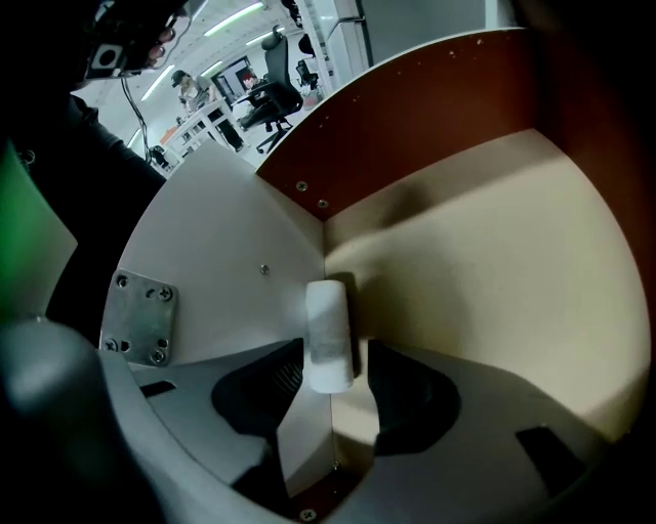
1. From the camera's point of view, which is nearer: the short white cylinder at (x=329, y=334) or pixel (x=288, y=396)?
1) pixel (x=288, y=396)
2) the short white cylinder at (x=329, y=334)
1) pixel (x=288, y=396)
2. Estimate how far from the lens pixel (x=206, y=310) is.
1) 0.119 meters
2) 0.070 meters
2) 0.070 meters
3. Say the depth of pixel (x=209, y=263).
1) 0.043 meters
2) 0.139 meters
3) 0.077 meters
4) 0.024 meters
3) 0.077 meters
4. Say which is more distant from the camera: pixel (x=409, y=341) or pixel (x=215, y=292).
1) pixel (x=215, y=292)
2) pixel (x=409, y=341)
2) pixel (x=409, y=341)
